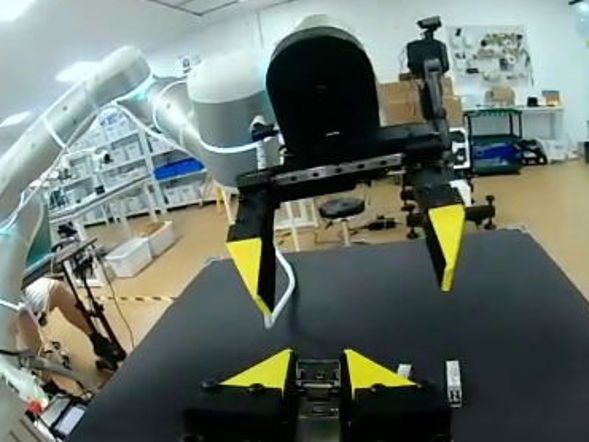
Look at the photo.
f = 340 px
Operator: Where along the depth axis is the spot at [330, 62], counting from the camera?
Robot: About 18.5 cm.
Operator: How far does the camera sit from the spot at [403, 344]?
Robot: About 37.4 cm.
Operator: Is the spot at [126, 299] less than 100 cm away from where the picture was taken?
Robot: Nope.
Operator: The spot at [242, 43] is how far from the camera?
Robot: About 376.2 cm.
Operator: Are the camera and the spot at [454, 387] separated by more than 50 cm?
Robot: Nope.
